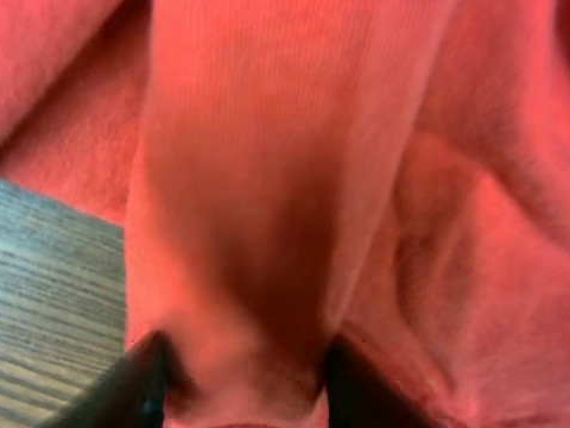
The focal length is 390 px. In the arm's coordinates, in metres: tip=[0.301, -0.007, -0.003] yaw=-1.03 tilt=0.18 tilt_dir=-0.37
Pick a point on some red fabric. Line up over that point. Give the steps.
Red fabric: at (349, 156)
Where the gripper would land: (244, 351)
Offset right in the image ≈ 0.021 m
Offset up in the image ≈ 0.049 m
Image right, in the arm's axes = (cos(yaw), sin(yaw)) = (cos(-1.03), sin(-1.03)) = (0.515, -0.857)
Image up, in the arm's axes = (-sin(yaw), cos(yaw)) = (0.857, 0.515)
Move = offset right · image right + offset up · image up = 0.021 · (0.515, -0.857) + 0.049 · (0.857, 0.515) = (0.053, 0.007) m
Target = tip + move = (0.301, -0.007) + (0.053, 0.007) = (0.354, 0.000) m
Length of the move = √(0.053² + 0.007²) = 0.053 m
Lined up to begin with (within 0.02 m)? 0.053 ≥ 0.02, so no
